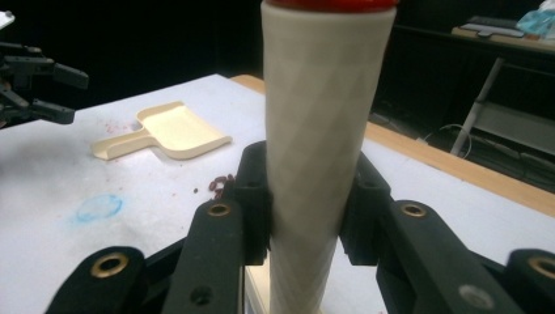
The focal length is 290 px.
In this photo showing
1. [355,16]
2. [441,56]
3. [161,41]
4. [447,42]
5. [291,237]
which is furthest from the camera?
[441,56]

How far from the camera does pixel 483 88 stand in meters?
1.345

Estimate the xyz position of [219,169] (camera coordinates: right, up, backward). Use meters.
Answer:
(-0.084, -0.018, -0.413)

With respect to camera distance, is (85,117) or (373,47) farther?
(85,117)

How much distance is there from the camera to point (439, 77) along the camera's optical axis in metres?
1.599

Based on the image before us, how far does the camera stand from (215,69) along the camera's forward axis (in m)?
1.414

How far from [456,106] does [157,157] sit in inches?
65.87

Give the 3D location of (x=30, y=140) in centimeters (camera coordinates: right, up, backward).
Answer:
(-38.8, 2.5, -44.5)

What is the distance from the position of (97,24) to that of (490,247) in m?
1.215

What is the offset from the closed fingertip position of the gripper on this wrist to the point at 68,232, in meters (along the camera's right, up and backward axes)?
(-0.237, -0.076, -0.196)

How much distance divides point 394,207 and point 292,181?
0.089 ft

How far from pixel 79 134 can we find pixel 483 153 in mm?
1982

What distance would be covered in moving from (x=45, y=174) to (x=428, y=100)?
182.3 centimetres

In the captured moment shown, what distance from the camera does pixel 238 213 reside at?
70mm

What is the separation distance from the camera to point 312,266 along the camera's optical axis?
3.54 inches

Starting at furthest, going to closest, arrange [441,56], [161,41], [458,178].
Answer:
[441,56] > [161,41] > [458,178]

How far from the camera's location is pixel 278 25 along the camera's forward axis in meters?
0.053

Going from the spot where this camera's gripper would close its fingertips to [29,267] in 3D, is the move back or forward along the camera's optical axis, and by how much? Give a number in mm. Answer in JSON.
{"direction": "forward", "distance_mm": 161}

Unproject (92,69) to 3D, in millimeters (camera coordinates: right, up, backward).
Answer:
(-664, 312, -1015)

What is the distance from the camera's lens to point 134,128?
496 millimetres

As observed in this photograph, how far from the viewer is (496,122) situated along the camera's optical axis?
55.82 inches

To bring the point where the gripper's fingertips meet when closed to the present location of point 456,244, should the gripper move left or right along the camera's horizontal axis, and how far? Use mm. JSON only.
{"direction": "right", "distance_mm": 29}

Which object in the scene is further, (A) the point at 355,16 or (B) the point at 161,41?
(B) the point at 161,41

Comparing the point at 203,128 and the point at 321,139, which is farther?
the point at 203,128

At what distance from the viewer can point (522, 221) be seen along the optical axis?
0.347 m

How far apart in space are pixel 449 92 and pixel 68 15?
1755 millimetres

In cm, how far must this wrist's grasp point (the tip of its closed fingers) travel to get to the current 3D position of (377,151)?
38.7
